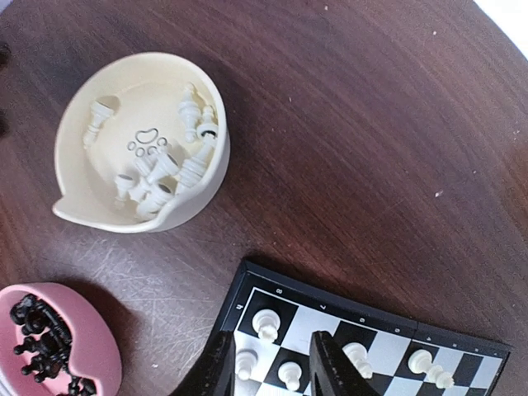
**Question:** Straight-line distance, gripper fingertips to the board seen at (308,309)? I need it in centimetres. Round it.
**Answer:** 9 cm, roughly.

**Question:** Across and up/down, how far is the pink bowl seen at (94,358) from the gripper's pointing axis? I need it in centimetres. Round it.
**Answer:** Move the gripper 12 cm to the left and 7 cm down.

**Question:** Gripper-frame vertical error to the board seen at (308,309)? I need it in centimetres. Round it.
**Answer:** The up/down move of the end effector in its own frame that lines it up with the board seen at (308,309) is 5 cm down.

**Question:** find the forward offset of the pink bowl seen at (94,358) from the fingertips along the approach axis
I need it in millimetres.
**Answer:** About 23 mm, forward only.

